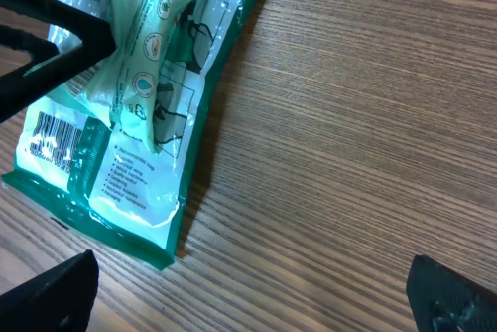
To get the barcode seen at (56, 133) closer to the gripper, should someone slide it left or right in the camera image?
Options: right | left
right
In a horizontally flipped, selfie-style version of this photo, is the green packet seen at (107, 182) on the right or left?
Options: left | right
right
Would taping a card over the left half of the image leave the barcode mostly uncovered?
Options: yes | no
no
